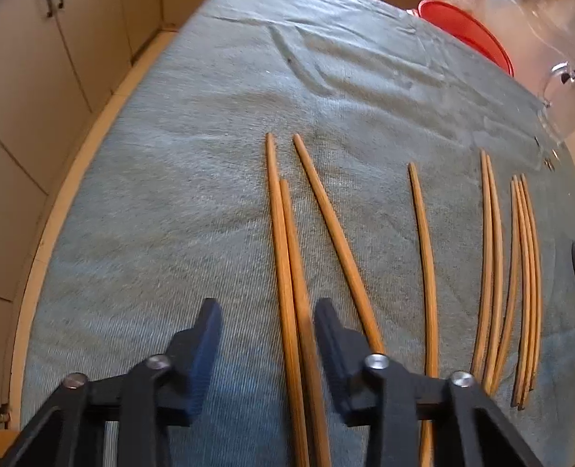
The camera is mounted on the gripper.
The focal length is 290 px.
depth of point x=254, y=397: 128 millimeters
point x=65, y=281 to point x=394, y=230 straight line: 202 millimeters
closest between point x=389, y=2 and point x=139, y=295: point x=139, y=295
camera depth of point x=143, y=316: 129 millimeters
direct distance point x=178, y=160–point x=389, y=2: 1446 millimeters
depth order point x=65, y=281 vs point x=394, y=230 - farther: point x=394, y=230
